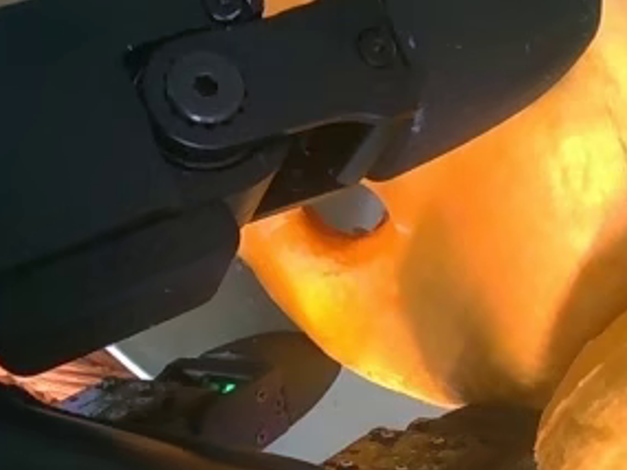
<question>Checking: how far is the spot at 18,84 from my camera right now? Roughly is fine.</question>
<answer>8 cm, roughly.</answer>
<question>Say how far the spot at 372,1 is from the spot at 69,29. Roughly is fine.</question>
<answer>It comes to 3 cm.</answer>
<question>The spot at 449,66 from the spot at 18,84, distance? Roughly is fine.</question>
<answer>Somewhere around 4 cm.</answer>
<question>How far away from the viewer does the spot at 69,29 sit? Roughly is fine.</question>
<answer>Maybe 8 cm.</answer>
<question>what is distance between the spot at 210,233 and the spot at 148,34
Roughly is fine.</question>
<answer>That's roughly 2 cm.</answer>
